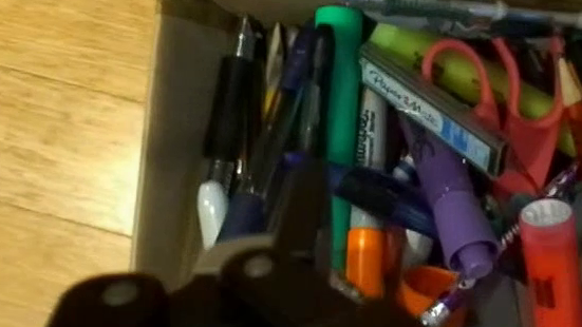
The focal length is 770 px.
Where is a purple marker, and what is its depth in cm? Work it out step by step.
Position in the image: (467, 236)
Endpoints: (433, 135), (481, 277)
Size in the image = √((481 − 433)² + (277 − 135)²) = 150 px
Actual size ≈ 5.5 cm
Distance = focal length × actual size ÷ size in the image = 770 × 5.5 ÷ 150 = 28.2 cm
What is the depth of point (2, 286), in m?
0.81
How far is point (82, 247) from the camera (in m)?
0.82
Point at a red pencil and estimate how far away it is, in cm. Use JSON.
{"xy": [580, 123], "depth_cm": 27.9}
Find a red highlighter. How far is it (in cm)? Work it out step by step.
Position in the image: (546, 215)
Endpoints: (528, 279), (580, 273)
Size in the image = √((580 − 528)² + (279 − 273)²) = 52 px
Actual size ≈ 1.7 cm
Distance = focal length × actual size ÷ size in the image = 770 × 1.7 ÷ 52 = 25.2 cm
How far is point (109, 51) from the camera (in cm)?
82.6
